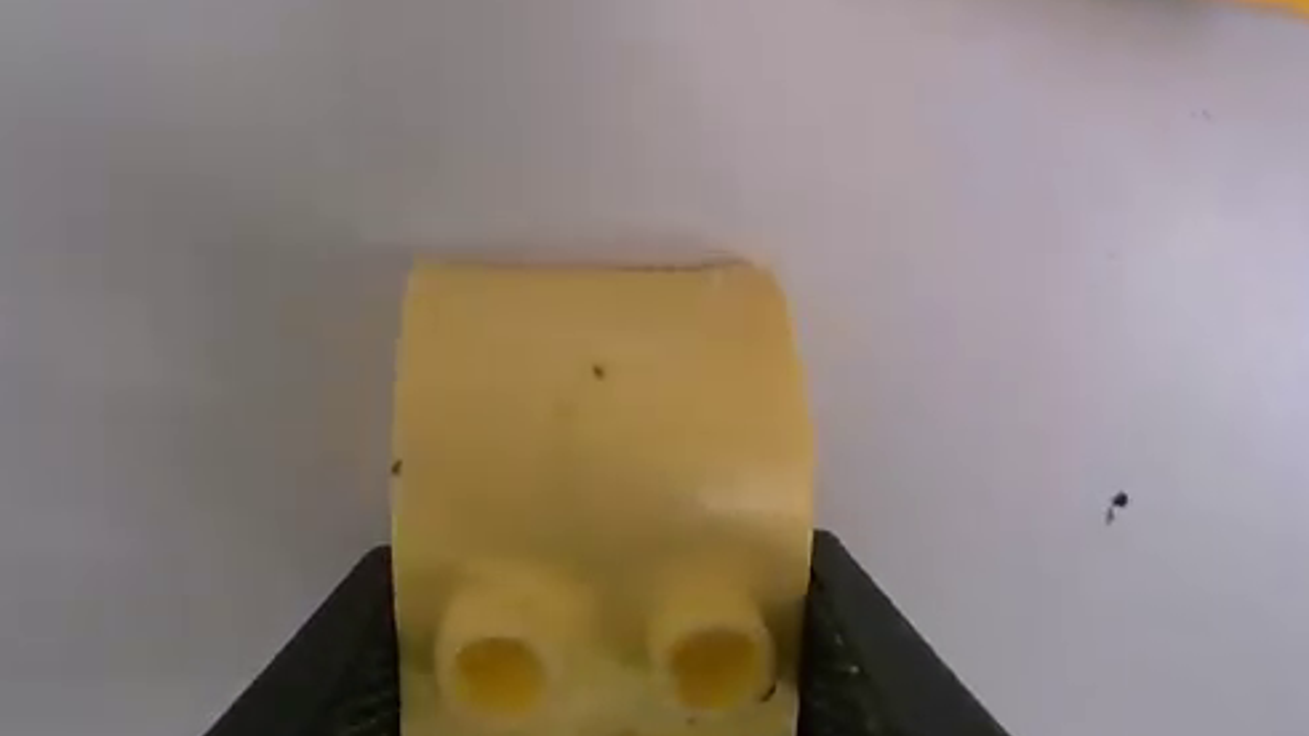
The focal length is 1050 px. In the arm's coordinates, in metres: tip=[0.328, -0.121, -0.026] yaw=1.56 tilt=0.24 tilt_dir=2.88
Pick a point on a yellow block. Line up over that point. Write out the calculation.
Yellow block: pixel (601, 505)
Spot straight below the gripper: (601, 598)
Error right in the picture ≈ -0.001 m
Error up in the picture ≈ 0.019 m
Picture right, in the arm's axes = (cos(yaw), sin(yaw)) = (cos(1.56), sin(1.56)) = (0.011, 1.000)
Picture up, in the arm's axes = (-sin(yaw), cos(yaw)) = (-1.000, 0.011)
Move = error right × picture right + error up × picture up = -0.001 × (0.011, 1.000) + 0.019 × (-1.000, 0.011) = (-0.019, -0.001) m
New position = tip + move = (0.328, -0.121) + (-0.019, -0.001) = (0.309, -0.122) m
Distance to move = √((-0.019)² + (-0.001)²) = 0.019 m
Lined up to begin with (within 0.02 m)? 0.019 < 0.02, so yes
